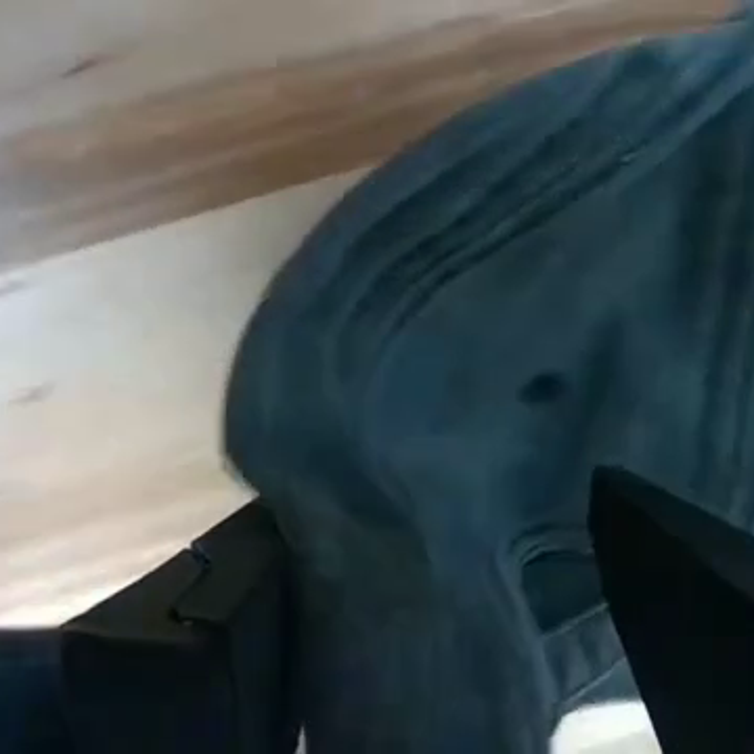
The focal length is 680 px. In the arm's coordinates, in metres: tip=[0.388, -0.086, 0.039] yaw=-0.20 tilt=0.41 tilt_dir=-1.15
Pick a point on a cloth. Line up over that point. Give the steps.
Cloth: pixel (706, 273)
Going straight down, the gripper lands at: (453, 444)
Offset right in the picture ≈ 0.047 m
Offset up in the picture ≈ 0.023 m
Picture right, in the arm's axes = (cos(yaw), sin(yaw)) = (cos(-0.20), sin(-0.20)) = (0.980, -0.199)
Picture up, in the arm's axes = (-sin(yaw), cos(yaw)) = (0.199, 0.980)
Move = offset right × picture right + offset up × picture up = 0.047 × (0.980, -0.199) + 0.023 × (0.199, 0.980) = (0.051, 0.013) m
Goal = tip + move = (0.388, -0.086) + (0.051, 0.013) = (0.439, -0.073) m
Distance to move = √(0.051² + 0.013²) = 0.053 m
Lined up already (within 0.02 m)? 0.053 ≥ 0.02, so no
